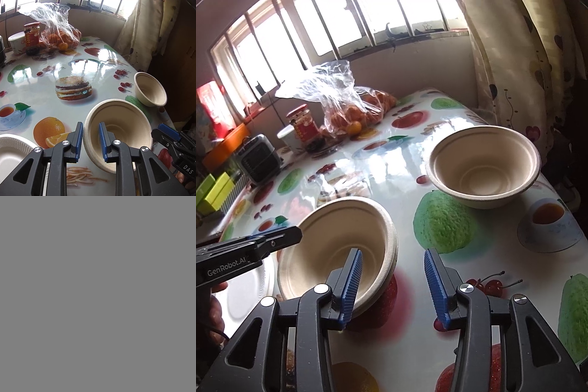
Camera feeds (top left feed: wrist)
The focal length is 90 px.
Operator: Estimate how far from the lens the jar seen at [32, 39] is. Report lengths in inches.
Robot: 8.8
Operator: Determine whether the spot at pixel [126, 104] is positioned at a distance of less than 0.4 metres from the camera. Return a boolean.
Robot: true
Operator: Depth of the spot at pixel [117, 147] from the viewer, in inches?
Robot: 2.8
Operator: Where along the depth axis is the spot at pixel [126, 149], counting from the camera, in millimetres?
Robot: 69
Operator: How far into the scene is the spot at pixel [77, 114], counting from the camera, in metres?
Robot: 0.189
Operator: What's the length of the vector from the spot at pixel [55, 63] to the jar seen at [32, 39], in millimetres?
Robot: 148
